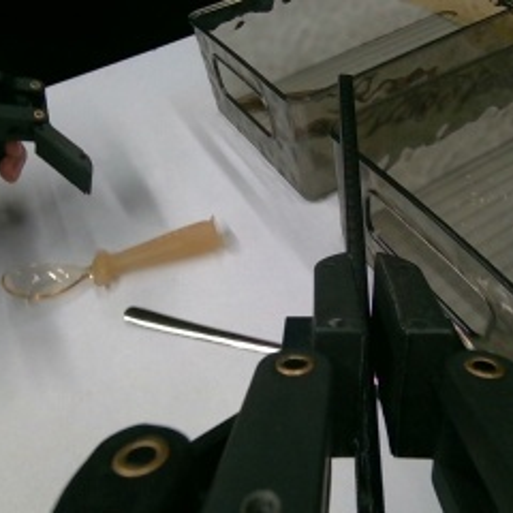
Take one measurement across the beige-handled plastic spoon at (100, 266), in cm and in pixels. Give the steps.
Actual span ≈ 13.8 cm
Endpoints: (8, 290), (221, 236)
Span in pixels = √((221 − 8)² + (290 − 236)²) = 220 px
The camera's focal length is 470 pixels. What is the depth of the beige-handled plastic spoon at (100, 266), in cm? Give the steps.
Depth = focal length × actual span / span in pixels = 470 × 13.8 / 220 = 29.5 cm
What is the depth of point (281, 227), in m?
0.294
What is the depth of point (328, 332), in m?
0.074
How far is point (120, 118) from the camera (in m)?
0.400
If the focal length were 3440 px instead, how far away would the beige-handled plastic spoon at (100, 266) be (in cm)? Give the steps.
Depth = focal length × actual span / span in pixels = 3440 × 13.8 / 220 = 215.8 cm
